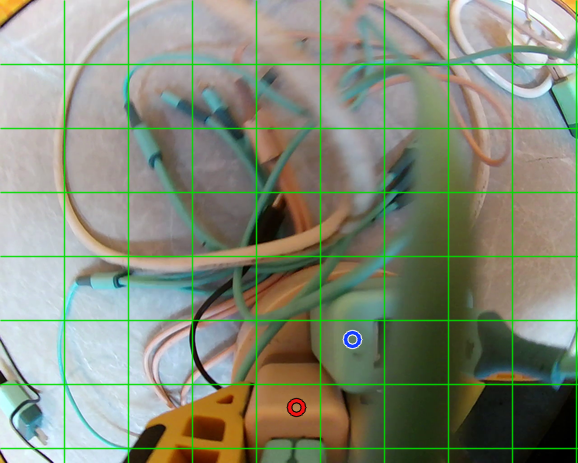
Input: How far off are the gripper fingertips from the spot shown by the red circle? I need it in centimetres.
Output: Measured from the fingertips, the spot shown by the red circle is 3.0 centimeters away.
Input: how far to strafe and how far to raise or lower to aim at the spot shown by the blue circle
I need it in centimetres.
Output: To point right at the spot shown by the blue circle, I need to shift 1.9 centimeters right and 3.3 centimeters up.
